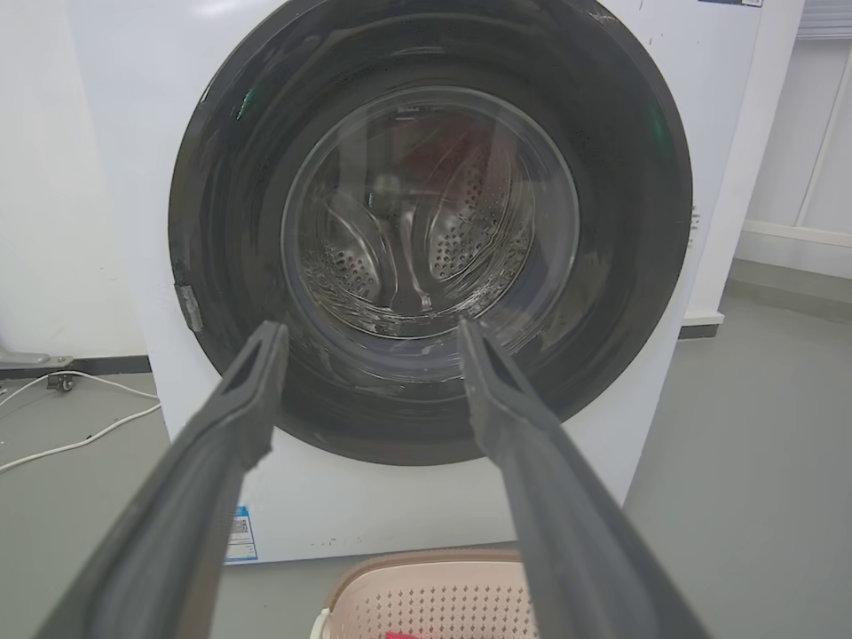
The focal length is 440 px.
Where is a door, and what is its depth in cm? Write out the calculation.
Location: (615, 222)
Edges: (168, 232), (688, 232)
Size in pixels = 688 - 168 = 520 px
True size: about 48.7 cm
Distance from the camera = focal length * true size / size in pixels = 440 * 48.7 / 520 = 41.2 cm
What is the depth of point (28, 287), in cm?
100.4
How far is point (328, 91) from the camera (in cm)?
36.3
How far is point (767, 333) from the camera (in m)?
1.238
